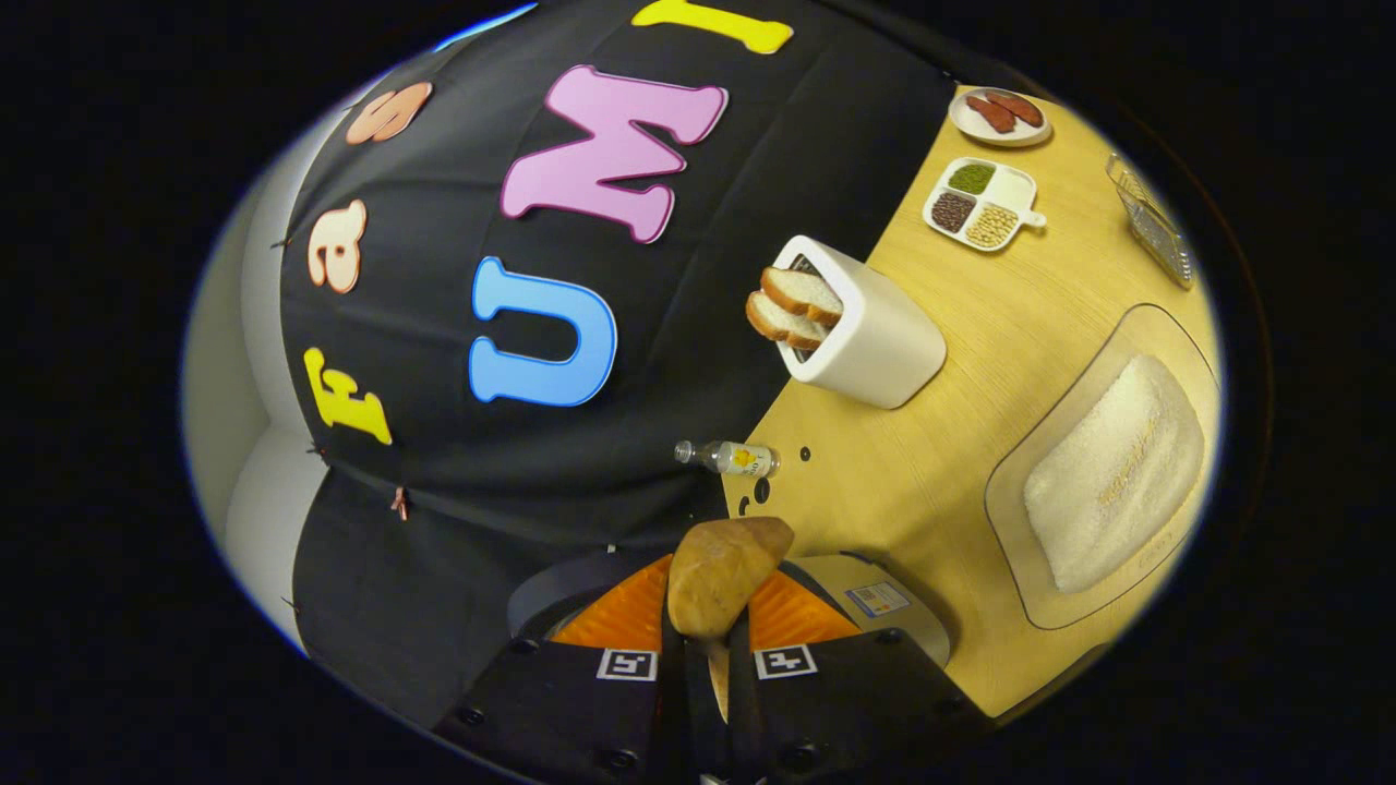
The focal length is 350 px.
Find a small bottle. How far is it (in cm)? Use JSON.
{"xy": [724, 456], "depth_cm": 62.3}
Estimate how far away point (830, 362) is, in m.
0.330
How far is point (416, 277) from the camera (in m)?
0.460
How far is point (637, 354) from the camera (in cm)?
65.1
